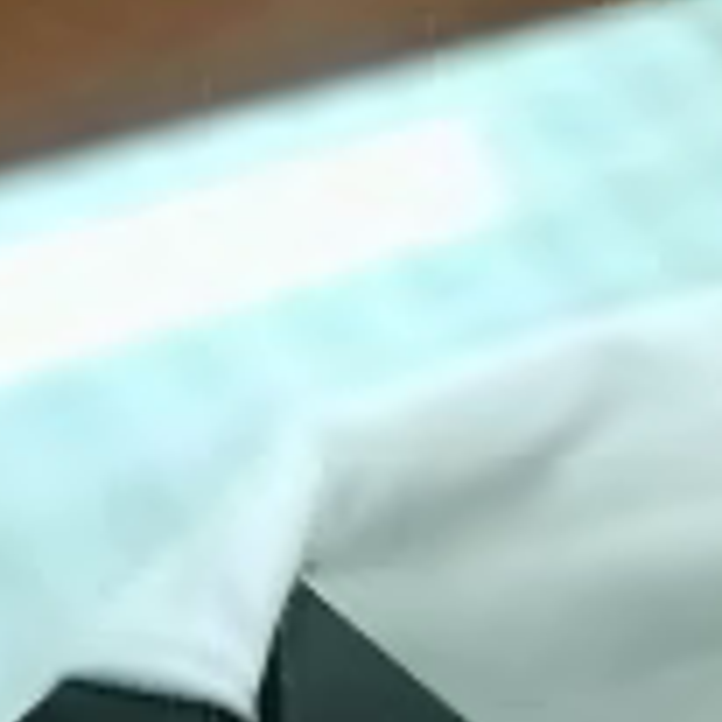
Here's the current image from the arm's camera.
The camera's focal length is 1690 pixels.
<question>Depth estimate for point <80, 136>, please. [cm] Just the number.</question>
<answer>95.1</answer>
<question>Depth estimate for point <164, 466>, please. [cm] Just the number.</question>
<answer>82.2</answer>
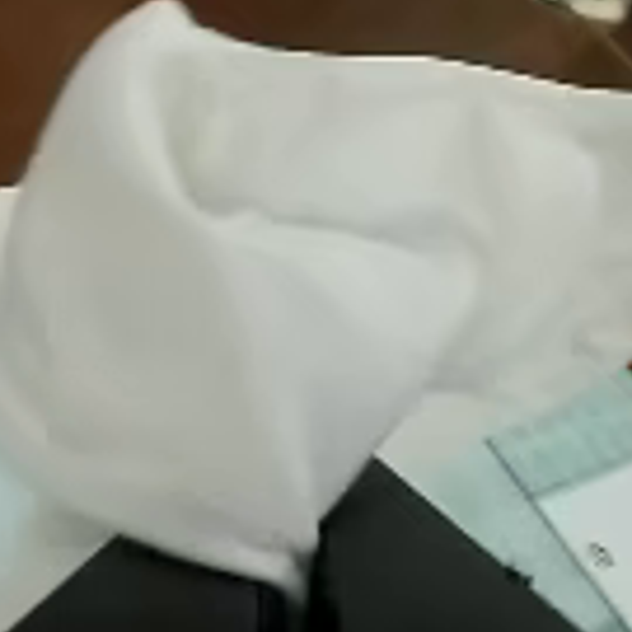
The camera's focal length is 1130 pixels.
<question>Depth estimate for point <493, 451>, please. [cm] Just the number.</question>
<answer>103.9</answer>
<question>Depth estimate for point <119, 2>, please. [cm] Just the number.</question>
<answer>116.2</answer>
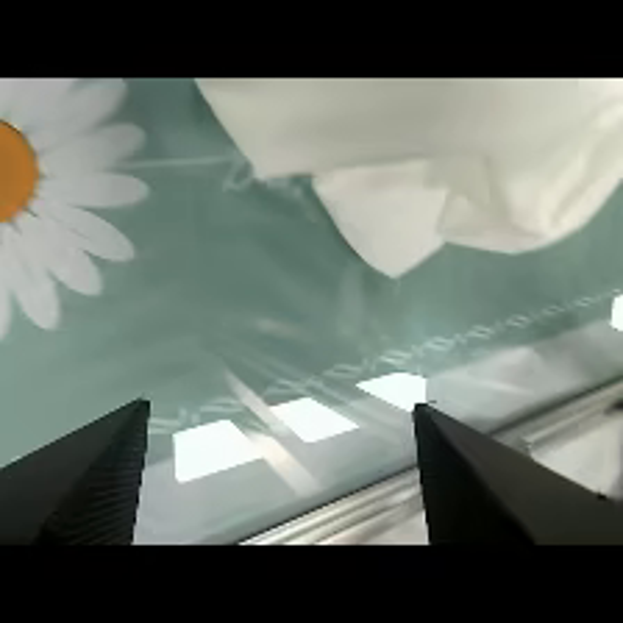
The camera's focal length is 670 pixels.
<question>Depth estimate for point <98, 387>, please. [cm] Just the number.</question>
<answer>27.3</answer>
<question>Depth estimate for point <399, 235>, please. [cm] Just the number.</question>
<answer>34.8</answer>
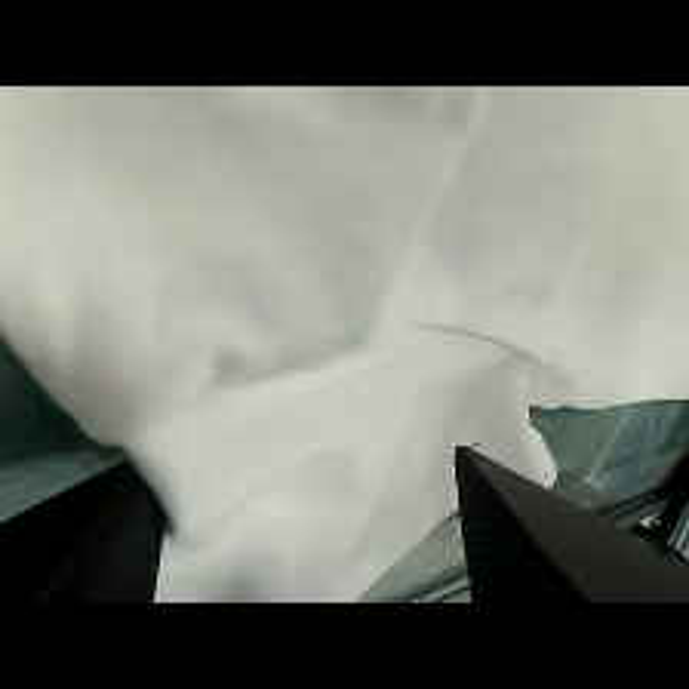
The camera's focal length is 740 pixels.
<question>Depth estimate for point <635, 487>, please. [cm] Just the number.</question>
<answer>53.2</answer>
<question>Depth estimate for point <625, 462>, please. [cm] Just the number.</question>
<answer>47.1</answer>
